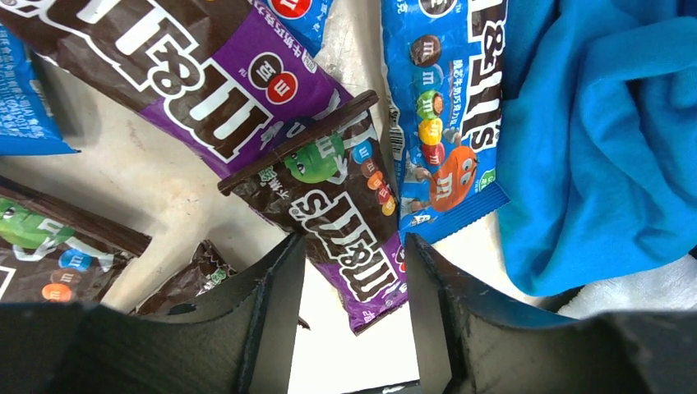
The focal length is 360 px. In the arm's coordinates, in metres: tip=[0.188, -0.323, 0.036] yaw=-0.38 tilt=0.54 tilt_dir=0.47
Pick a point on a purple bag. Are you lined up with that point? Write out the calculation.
Purple bag: at (345, 213)
Where the gripper would land: (354, 243)
Error right in the image ≈ -0.004 m
Error up in the image ≈ 0.016 m
Image right, in the arm's axes = (cos(yaw), sin(yaw)) = (cos(-0.38), sin(-0.38)) = (0.929, -0.371)
Image up, in the arm's axes = (-sin(yaw), cos(yaw)) = (0.371, 0.929)
Move = error right × image right + error up × image up = -0.004 × (0.929, -0.371) + 0.016 × (0.371, 0.929) = (0.002, 0.016) m
New position = tip + move = (0.188, -0.323) + (0.002, 0.016) = (0.190, -0.307) m
Length of the move = √(0.002² + 0.016²) = 0.016 m
Lined up (within 0.02 m)? 0.016 < 0.02, so yes
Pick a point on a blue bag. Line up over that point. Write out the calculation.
Blue bag: at (440, 123)
Where the gripper would land: (354, 243)
Error right in the image ≈ 0.035 m
Error up in the image ≈ 0.048 m
Image right, in the arm's axes = (cos(yaw), sin(yaw)) = (cos(-0.38), sin(-0.38)) = (0.929, -0.371)
Image up, in the arm's axes = (-sin(yaw), cos(yaw)) = (0.371, 0.929)
Move = error right × image right + error up × image up = 0.035 × (0.929, -0.371) + 0.048 × (0.371, 0.929) = (0.050, 0.032) m
New position = tip + move = (0.188, -0.323) + (0.050, 0.032) = (0.238, -0.291) m
Length of the move = √(0.050² + 0.032²) = 0.059 m
Lined up already (within 0.02 m)? 0.059 ≥ 0.02, so no
